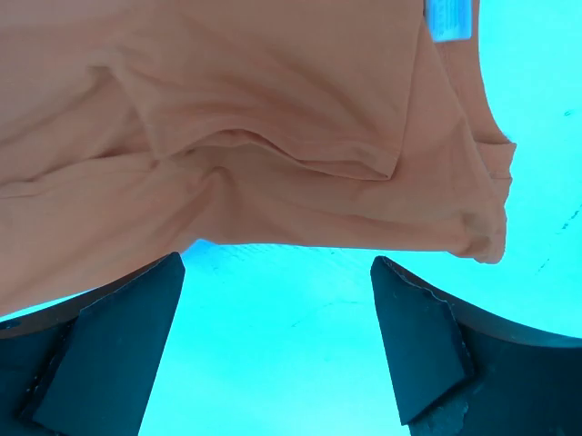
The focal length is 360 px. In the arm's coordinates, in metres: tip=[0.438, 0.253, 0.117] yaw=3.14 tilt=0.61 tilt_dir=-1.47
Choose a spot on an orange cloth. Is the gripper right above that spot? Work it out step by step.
Orange cloth: pixel (166, 124)
Where the gripper would land: (292, 209)
Offset right in the image ~ -0.071 m
Offset up in the image ~ 0.056 m
Image right, in the arm's axes = (cos(yaw), sin(yaw)) = (cos(3.14), sin(3.14)) = (-1.000, 0.002)
Image up, in the arm's axes = (-sin(yaw), cos(yaw)) = (-0.002, -1.000)
Move = offset right * image right + offset up * image up = -0.071 * (-1.000, 0.002) + 0.056 * (-0.002, -1.000) = (0.071, -0.056) m
Goal = tip + move = (0.438, 0.253) + (0.071, -0.056) = (0.509, 0.197) m
Distance to move = sqrt(0.071**2 + (-0.056)**2) = 0.090 m
Lined up (within 0.02 m)? 0.090 >= 0.02, so no
